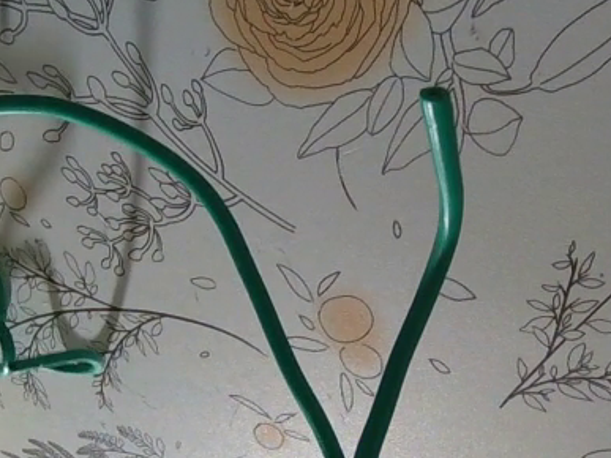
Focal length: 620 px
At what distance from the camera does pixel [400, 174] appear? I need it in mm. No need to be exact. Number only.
113
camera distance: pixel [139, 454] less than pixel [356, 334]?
nope
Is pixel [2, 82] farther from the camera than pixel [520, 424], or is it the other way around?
pixel [2, 82]
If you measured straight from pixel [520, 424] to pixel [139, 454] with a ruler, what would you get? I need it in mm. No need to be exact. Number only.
111
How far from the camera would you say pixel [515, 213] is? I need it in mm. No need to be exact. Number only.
105
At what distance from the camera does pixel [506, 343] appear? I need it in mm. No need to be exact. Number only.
114
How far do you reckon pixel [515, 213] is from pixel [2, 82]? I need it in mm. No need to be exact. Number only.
121
